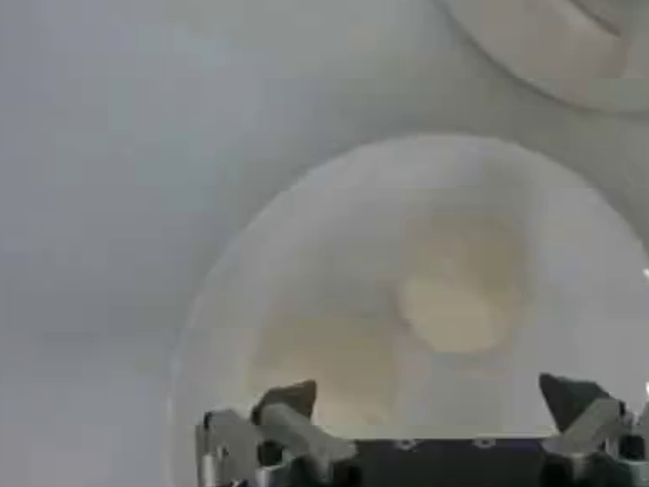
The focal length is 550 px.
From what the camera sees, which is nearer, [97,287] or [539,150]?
[97,287]

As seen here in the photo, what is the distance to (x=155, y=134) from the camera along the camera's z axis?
30.8 cm

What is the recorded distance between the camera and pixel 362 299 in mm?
311

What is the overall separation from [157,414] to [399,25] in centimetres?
25.9

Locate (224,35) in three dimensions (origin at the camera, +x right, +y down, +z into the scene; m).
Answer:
(-0.054, -0.114, 0.314)

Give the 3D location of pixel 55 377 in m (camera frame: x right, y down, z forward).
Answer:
(-0.135, 0.069, 0.296)

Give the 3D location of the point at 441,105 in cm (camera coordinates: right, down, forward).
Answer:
(7.2, -8.4, 32.8)

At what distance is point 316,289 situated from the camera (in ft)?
1.000

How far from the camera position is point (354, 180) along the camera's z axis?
0.296 meters

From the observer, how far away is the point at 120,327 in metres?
0.301

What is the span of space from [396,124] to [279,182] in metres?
0.078

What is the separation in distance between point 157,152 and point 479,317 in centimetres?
20.5

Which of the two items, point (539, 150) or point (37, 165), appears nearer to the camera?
point (37, 165)

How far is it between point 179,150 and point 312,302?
109mm

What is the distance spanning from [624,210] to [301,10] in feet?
0.794

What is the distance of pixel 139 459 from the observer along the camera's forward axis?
0.981ft

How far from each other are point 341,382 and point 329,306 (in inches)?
1.75

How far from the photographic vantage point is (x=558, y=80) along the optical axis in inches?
12.09

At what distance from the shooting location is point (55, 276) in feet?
0.980

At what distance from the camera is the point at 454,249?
1.042ft
